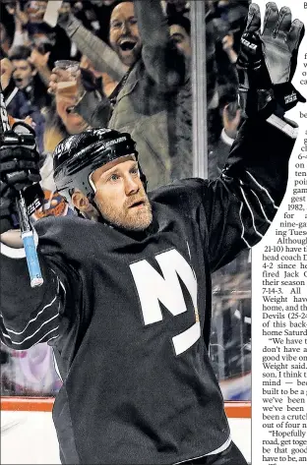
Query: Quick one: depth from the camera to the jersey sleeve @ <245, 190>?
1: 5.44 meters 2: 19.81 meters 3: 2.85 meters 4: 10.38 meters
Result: 3
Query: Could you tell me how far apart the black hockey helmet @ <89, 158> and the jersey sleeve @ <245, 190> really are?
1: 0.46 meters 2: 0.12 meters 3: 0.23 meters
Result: 1
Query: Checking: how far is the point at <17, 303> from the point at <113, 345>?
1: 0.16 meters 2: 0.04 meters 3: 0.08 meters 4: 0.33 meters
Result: 4
